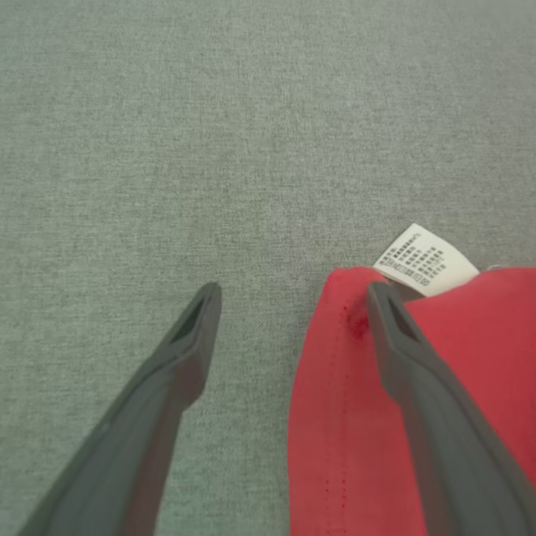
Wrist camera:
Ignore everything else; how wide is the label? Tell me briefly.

From the image, the width of the label is estimated at 3.0 cm.

